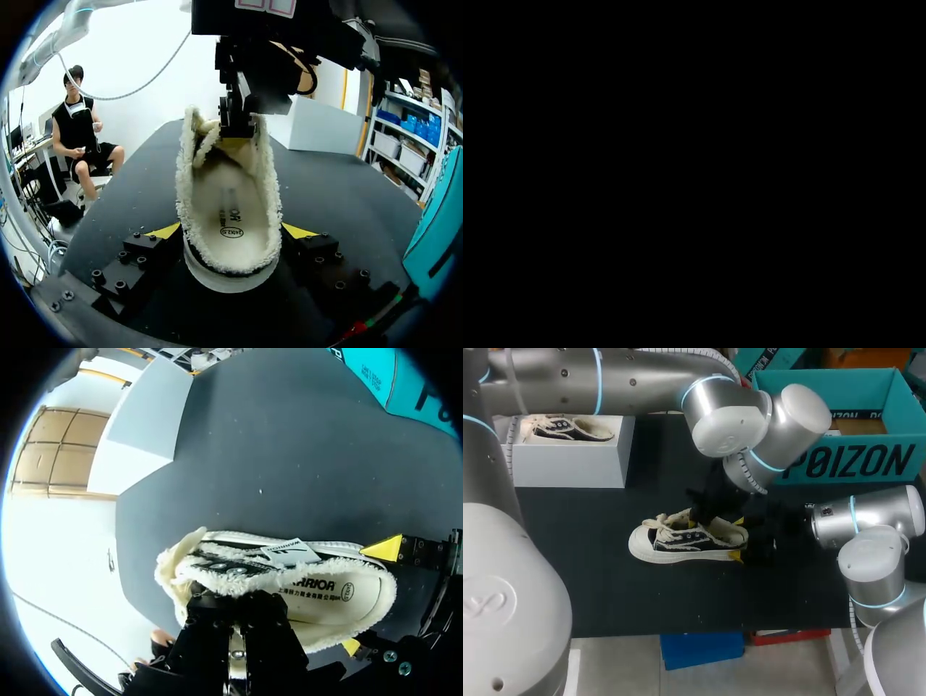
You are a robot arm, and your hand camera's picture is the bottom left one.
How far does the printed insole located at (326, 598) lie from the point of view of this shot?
~0.107 m

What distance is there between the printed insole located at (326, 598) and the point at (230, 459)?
~0.193 m

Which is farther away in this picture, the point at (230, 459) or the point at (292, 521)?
the point at (230, 459)

